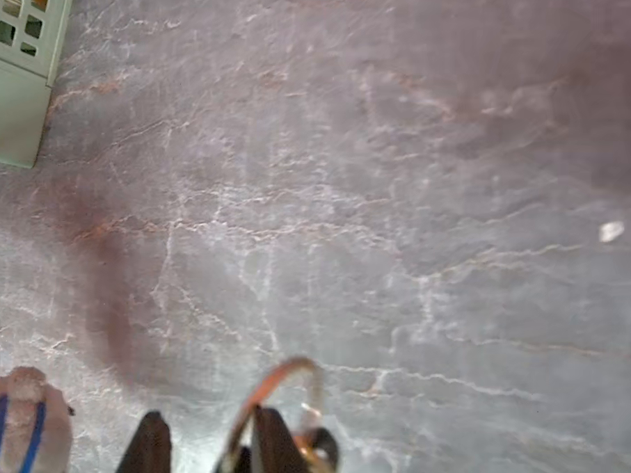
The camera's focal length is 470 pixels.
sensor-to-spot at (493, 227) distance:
225 millimeters
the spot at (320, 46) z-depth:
255 millimeters
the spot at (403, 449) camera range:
233 millimeters
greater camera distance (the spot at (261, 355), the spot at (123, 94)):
the spot at (123, 94)
